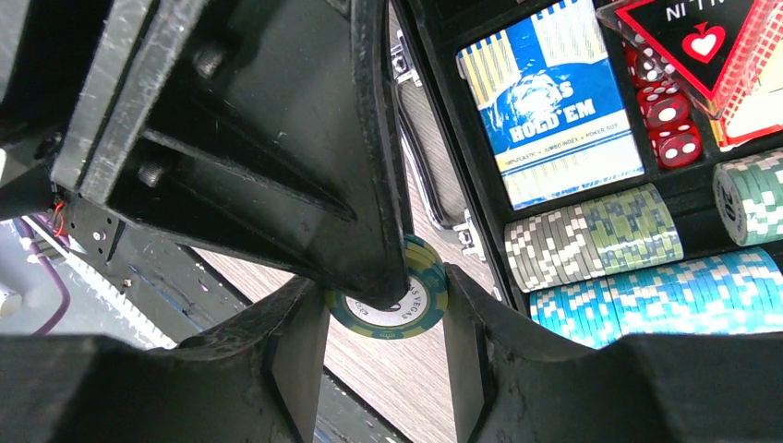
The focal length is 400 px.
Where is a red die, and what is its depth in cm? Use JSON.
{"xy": [675, 138], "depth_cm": 18.5}
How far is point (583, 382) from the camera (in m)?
0.045
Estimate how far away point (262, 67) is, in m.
0.074
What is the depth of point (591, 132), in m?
0.195
